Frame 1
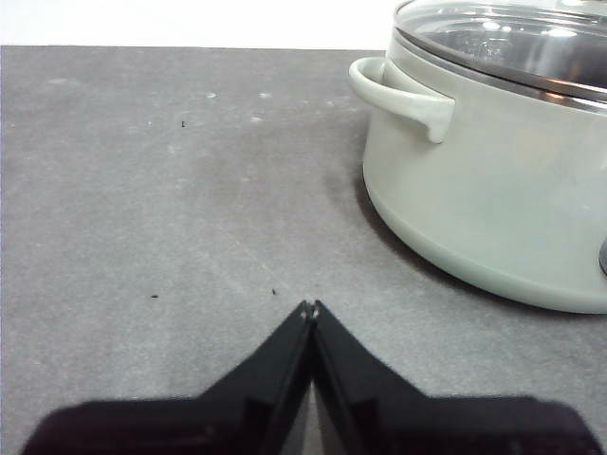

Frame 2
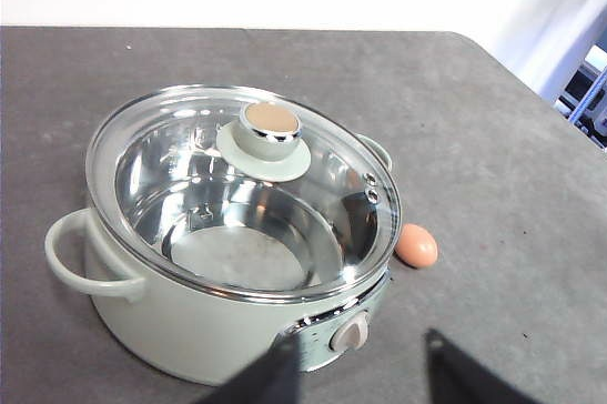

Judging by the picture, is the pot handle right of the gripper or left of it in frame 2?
left
